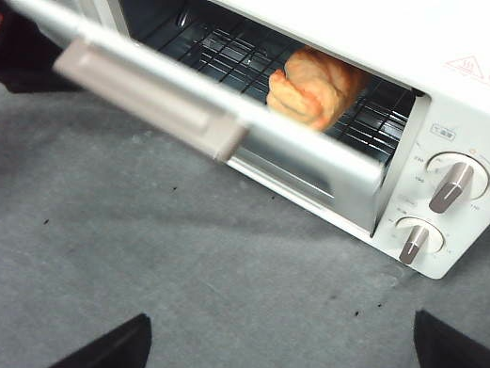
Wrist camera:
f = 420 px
Getting the fingertips onto the oven @ (457,117) requires moving 89 mm to the right, 45 mm up and 119 mm forward.
Compared with the fingertips, the bread @ (317,87) sits off to the side by 25 mm to the right.
The gripper's remaining advance to be level with the bread @ (317,87) is 215 mm.
